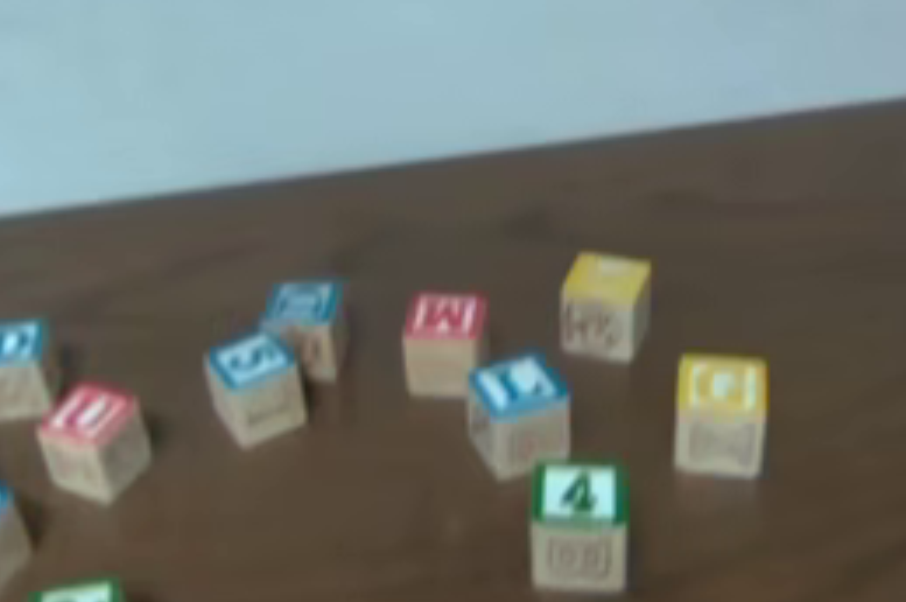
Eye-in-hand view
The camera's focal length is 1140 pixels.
Operator: Test: the cube at [722, 379] width greater than 0.7 inches? (Y/N)
Robot: Y
Operator: Give the true size of the cube at [722, 379] along its longest axis. In inches, please. Leave out the unit.
Robot: 1.6
Operator: what is distance of the cube at [722, 379] to the camera
In inches, please. Leave out the unit.
Robot: 16.2
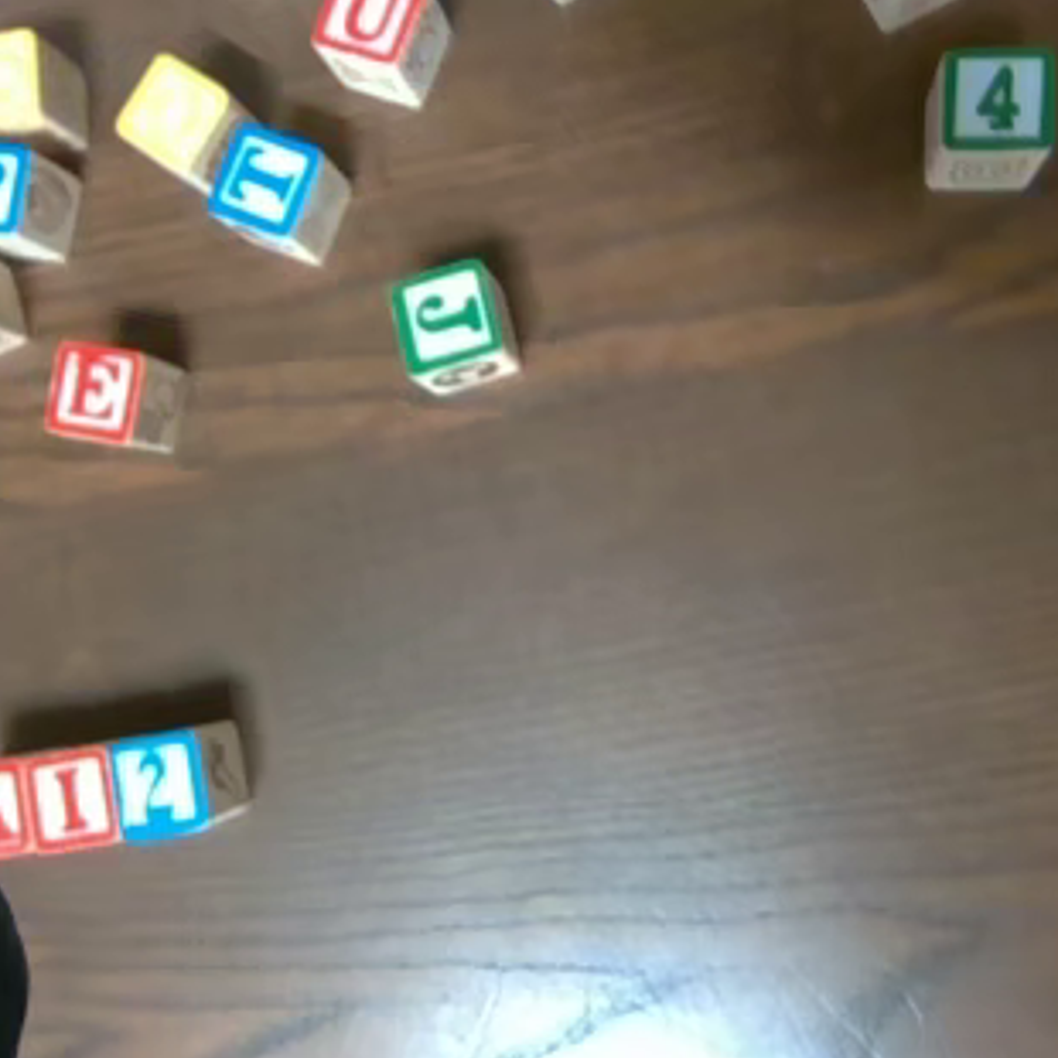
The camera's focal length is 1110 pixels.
Operator: Test: the blue-lettered block at [278, 199] width greater than 3.3 inches? (Y/N)
Robot: N
Operator: what is distance of the blue-lettered block at [278, 199] to the camera
In inches, please. Leave out the unit.
Robot: 13.5
